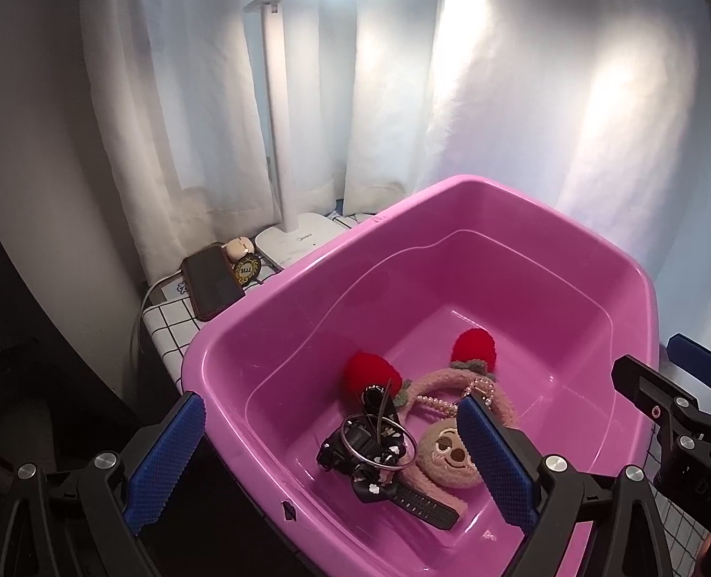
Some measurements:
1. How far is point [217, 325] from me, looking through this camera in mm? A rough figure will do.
170 mm
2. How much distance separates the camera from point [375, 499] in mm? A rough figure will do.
198 mm
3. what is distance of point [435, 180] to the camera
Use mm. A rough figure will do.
357 mm
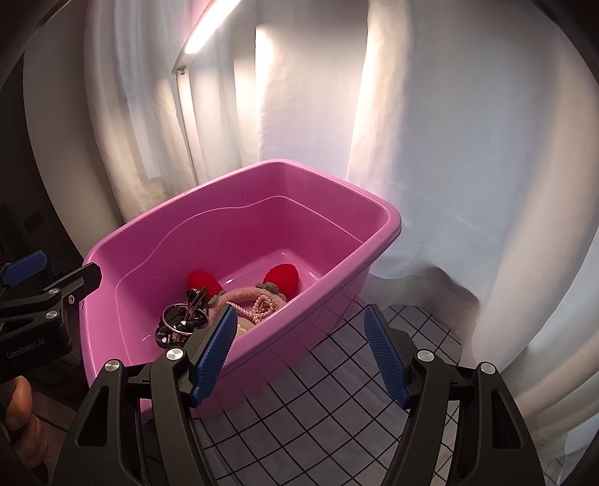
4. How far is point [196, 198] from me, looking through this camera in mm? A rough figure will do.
305 mm
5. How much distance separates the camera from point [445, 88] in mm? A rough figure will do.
147 mm
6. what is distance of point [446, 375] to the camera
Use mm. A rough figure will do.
59 mm
